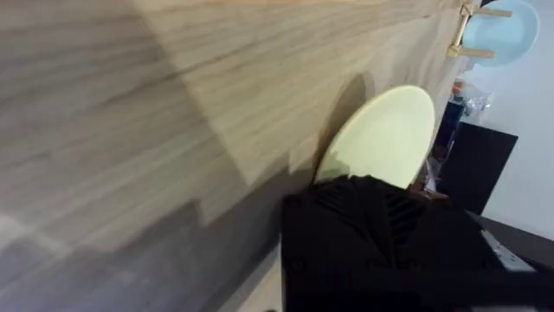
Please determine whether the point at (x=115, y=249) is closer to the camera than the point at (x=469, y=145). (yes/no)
Yes.
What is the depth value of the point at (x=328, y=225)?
Somewhere near 146 mm.
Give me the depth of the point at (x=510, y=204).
Depth: 2216 mm.
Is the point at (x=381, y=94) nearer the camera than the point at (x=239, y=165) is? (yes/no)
No.
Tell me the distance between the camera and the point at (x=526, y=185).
Roughly 2146 mm from the viewpoint.
